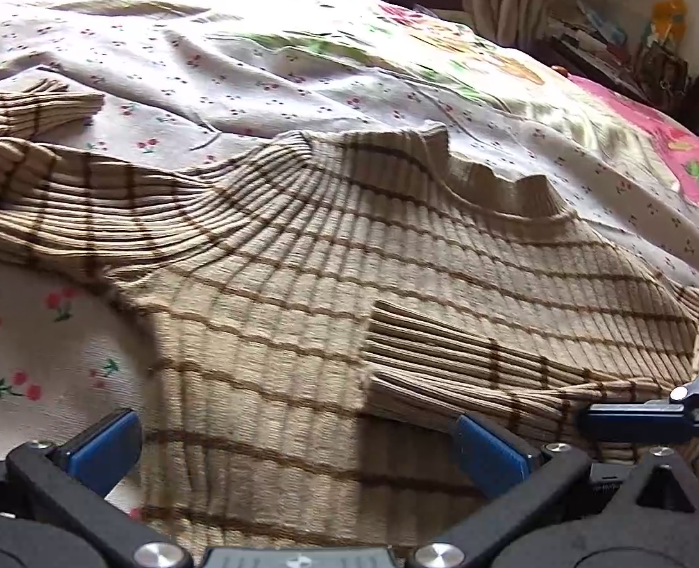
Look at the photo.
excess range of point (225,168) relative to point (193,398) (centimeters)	13.3
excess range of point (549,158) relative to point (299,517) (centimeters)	34.1
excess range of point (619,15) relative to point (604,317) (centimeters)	131.8
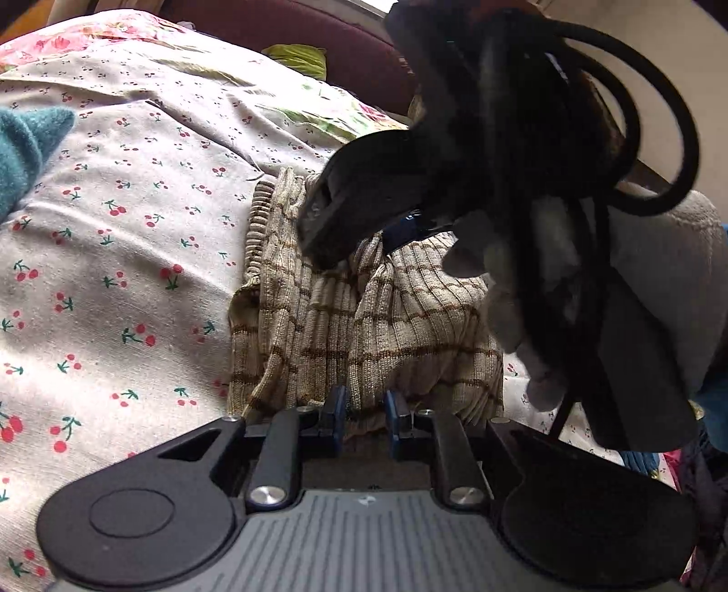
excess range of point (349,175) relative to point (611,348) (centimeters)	3.1
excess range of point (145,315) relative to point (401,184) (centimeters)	3.4
